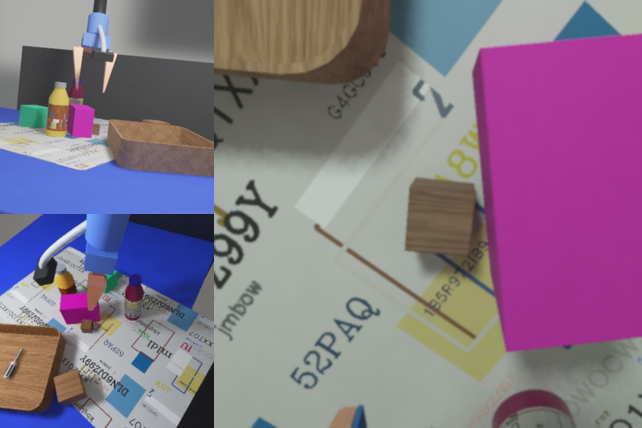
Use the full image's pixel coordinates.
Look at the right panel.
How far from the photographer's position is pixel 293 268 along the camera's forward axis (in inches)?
8.91

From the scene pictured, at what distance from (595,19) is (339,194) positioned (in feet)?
0.491

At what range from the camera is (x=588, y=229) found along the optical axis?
0.132m

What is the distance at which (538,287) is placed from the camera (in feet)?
0.452

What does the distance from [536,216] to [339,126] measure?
0.382ft

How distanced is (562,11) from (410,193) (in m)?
0.111

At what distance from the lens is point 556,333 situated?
0.463 feet

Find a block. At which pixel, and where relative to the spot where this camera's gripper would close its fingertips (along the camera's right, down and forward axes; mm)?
(567, 187), offset (25, -59, 29)

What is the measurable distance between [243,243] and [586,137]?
0.587 ft

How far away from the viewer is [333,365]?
239 mm

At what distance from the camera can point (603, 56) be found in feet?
0.390

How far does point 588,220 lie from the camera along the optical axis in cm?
13.1

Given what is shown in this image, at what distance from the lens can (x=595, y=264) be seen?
0.134 meters

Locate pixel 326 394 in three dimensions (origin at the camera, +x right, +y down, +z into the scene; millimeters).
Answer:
(-57, 102, 244)

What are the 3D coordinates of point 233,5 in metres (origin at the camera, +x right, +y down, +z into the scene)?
(-0.085, -0.092, 0.195)
